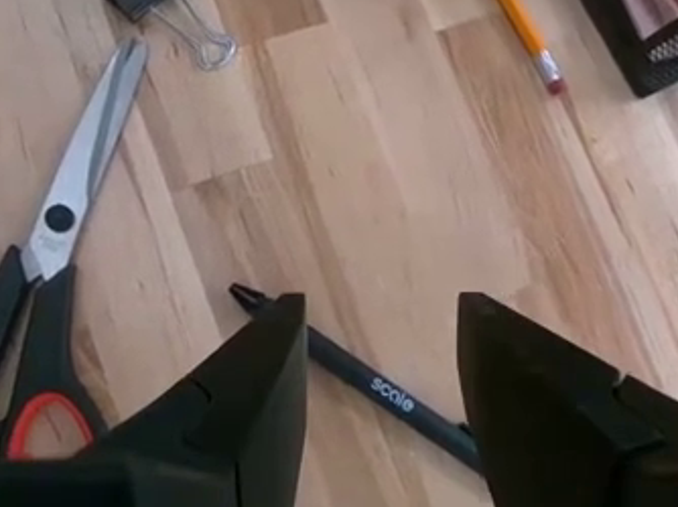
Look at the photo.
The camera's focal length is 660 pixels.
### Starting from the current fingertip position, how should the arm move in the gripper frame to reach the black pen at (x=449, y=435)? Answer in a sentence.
To bring the fingertips to the black pen at (x=449, y=435), the gripper must move 3.5 cm right, 11.5 cm down and 10.8 cm forward.

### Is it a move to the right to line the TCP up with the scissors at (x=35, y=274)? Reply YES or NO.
NO

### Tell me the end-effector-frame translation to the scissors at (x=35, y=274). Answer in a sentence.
In the gripper frame, the offset from the fingertips to the scissors at (x=35, y=274) is 11.9 cm left, 5.3 cm down and 11.9 cm forward.

